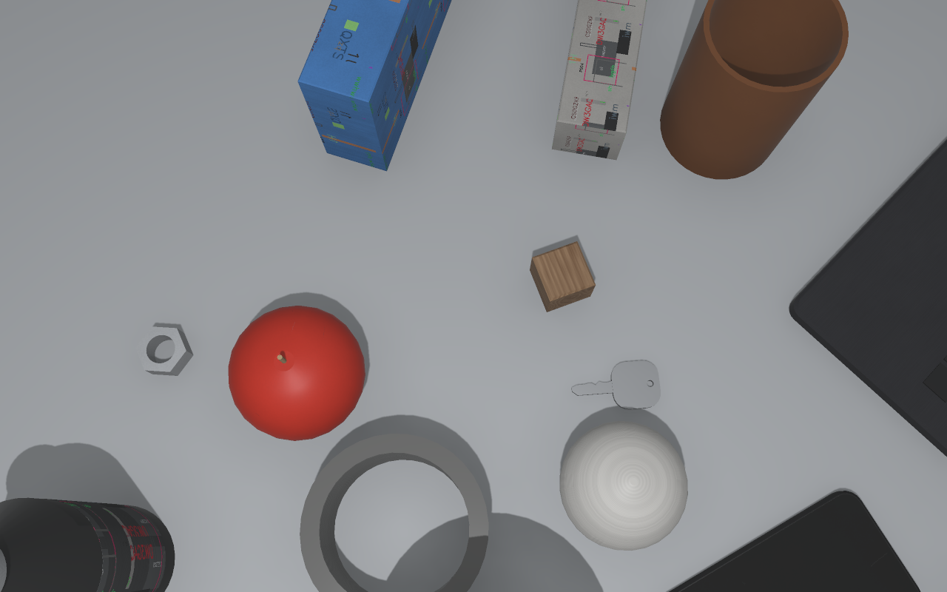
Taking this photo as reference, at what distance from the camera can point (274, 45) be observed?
0.570 m

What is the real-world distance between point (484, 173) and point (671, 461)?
0.211m

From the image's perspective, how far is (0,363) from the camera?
51.8cm

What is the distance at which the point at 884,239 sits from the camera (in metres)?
0.520

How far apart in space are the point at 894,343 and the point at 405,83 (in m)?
0.321

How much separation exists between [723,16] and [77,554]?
0.423 metres

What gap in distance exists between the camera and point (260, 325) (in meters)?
0.462

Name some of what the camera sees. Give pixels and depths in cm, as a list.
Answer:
- ball [624, 485]: 43.2 cm

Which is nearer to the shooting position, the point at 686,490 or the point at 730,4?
the point at 686,490

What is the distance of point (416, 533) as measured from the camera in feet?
1.610

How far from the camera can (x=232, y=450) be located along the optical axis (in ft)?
1.652

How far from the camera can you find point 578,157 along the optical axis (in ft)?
1.798

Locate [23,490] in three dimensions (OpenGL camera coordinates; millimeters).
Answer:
(-255, -110, -499)

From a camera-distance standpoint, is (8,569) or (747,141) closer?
(8,569)

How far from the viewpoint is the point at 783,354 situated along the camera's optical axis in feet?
1.690

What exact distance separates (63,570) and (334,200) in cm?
26.0

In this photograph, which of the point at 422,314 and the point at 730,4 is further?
the point at 422,314

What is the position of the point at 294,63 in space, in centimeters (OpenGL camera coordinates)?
(-11.6, 15.0, -56.7)
